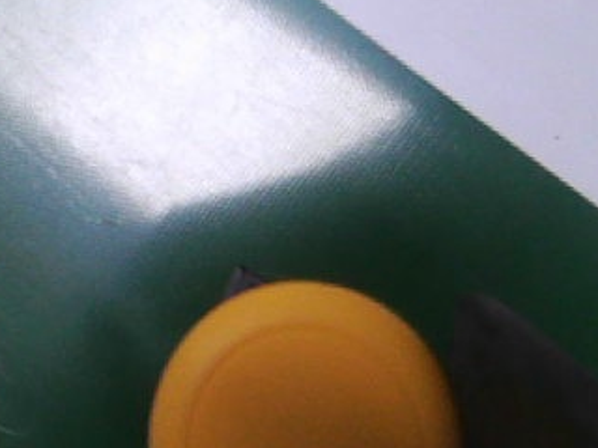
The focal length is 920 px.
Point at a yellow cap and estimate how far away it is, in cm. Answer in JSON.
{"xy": [305, 435], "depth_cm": 10.8}
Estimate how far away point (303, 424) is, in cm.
10.9
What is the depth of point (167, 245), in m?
0.188
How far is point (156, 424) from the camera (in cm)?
11.5
